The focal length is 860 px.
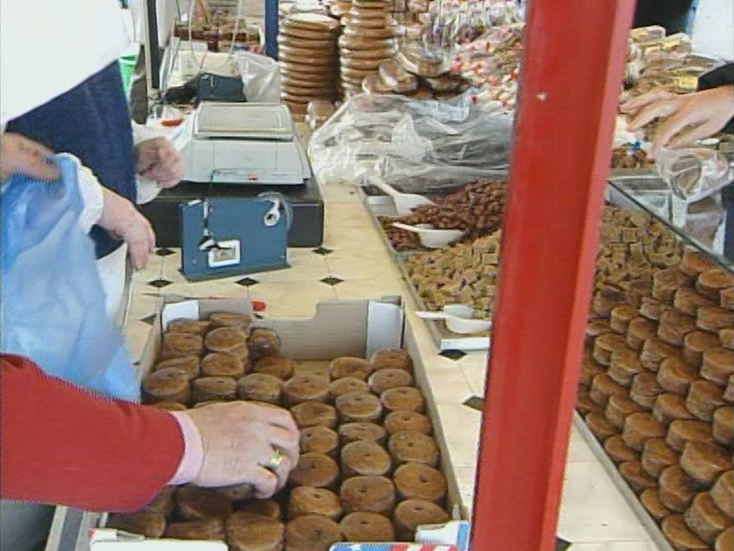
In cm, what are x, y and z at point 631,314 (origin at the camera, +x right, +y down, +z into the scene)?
(55, 8, 177)

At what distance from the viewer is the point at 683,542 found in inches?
54.2

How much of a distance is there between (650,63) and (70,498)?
2956mm

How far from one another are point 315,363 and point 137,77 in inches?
107

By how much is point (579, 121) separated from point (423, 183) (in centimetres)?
270

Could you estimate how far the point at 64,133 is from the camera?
1.25m

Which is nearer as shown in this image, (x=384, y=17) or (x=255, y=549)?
(x=255, y=549)

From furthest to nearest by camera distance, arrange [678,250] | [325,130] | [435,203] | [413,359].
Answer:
[325,130], [435,203], [678,250], [413,359]

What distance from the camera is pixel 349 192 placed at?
3365mm

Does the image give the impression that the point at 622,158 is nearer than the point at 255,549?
No

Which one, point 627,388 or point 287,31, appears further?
point 287,31

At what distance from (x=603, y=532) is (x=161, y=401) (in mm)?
781

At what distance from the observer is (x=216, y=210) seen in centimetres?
232

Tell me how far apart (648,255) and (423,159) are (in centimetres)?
146

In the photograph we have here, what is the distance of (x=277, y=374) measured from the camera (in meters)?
1.52

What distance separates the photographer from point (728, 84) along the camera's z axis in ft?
4.93

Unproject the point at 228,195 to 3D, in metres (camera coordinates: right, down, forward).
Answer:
(-0.42, -0.24, 2.60)

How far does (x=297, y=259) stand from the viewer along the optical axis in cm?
264

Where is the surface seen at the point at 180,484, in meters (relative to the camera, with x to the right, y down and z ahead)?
(-0.24, 0.27, 1.09)

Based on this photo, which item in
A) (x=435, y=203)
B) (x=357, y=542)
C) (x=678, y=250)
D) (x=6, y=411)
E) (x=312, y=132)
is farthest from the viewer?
(x=312, y=132)

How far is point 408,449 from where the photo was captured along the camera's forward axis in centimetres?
127

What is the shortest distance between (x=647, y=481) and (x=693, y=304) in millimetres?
334

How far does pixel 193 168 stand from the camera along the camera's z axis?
256 cm
